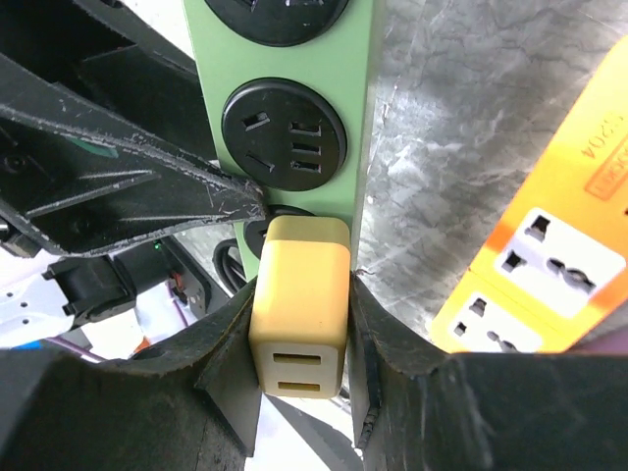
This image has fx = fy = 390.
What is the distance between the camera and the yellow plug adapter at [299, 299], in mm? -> 103 mm
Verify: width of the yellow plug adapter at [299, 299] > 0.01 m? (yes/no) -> yes
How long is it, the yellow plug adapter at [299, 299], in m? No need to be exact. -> 0.06 m
